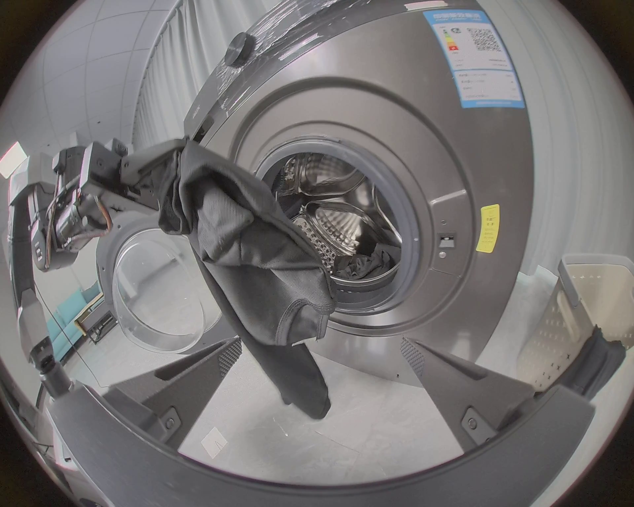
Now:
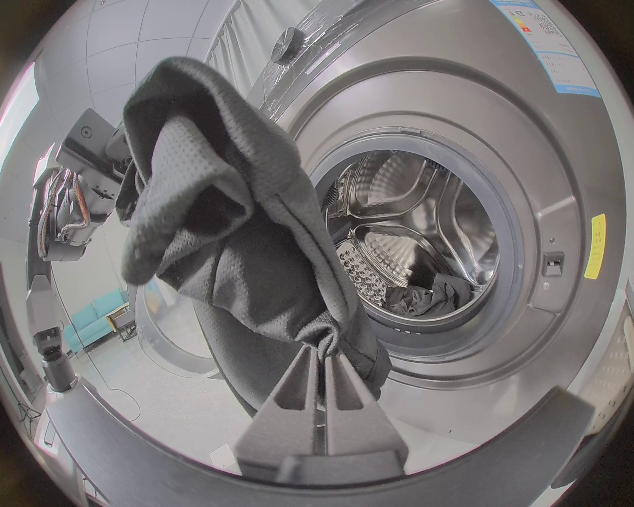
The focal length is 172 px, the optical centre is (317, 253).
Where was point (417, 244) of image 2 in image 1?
[361, 218]
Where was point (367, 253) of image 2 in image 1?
[318, 226]
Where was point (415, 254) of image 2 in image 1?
[361, 227]
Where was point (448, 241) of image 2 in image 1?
[386, 217]
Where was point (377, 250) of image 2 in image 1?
[327, 223]
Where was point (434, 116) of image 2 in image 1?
[352, 127]
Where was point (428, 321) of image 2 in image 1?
[365, 281]
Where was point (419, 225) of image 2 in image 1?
[362, 202]
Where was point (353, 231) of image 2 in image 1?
[304, 207]
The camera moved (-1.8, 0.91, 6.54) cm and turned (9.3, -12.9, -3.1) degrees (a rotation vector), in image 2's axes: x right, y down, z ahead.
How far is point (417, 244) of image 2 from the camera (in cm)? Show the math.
In image 1: (361, 218)
Lens distortion: too large to triangulate
Depth ~ 44.1 cm
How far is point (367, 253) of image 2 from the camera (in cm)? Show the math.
In image 1: (318, 226)
Lens distortion: small
Without the rotation = (318, 226) rotated by (-9.3, 12.9, 3.1) degrees = (358, 255)
Disparity in x = 358 - 367 = -9 px, too small to triangulate
Depth ~ 58.9 cm
